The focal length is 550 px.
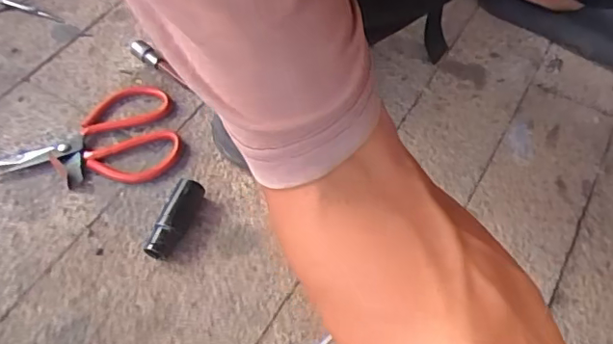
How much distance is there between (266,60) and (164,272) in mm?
335

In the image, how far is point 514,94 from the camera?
61.4cm

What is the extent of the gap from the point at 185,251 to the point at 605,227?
39.7 cm

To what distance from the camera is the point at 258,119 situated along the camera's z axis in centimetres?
22.9

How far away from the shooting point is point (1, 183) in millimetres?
556

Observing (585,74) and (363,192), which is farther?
(585,74)

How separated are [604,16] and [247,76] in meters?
0.544

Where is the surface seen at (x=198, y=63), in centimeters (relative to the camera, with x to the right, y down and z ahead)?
(-4.7, -4.8, 24.0)

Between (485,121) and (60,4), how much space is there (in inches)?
21.50

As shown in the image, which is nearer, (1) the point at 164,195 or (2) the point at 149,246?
(2) the point at 149,246

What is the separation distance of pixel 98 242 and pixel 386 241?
367 millimetres

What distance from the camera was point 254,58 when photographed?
220 millimetres

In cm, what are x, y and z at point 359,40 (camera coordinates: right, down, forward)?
(2.3, -5.6, 23.3)

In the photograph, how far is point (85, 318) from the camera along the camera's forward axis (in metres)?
0.481

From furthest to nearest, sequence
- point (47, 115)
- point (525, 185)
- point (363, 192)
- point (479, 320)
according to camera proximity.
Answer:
point (47, 115) > point (525, 185) > point (363, 192) > point (479, 320)

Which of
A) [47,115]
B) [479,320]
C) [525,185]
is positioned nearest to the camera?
[479,320]

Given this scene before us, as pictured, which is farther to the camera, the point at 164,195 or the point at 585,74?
the point at 585,74

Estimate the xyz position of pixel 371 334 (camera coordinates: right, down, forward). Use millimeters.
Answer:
(27, 68, 234)

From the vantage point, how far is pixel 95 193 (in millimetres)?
545

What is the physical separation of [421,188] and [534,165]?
0.358m

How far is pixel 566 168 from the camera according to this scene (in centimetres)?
55.9

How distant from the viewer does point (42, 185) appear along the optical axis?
553mm

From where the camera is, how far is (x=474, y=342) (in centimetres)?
21.7
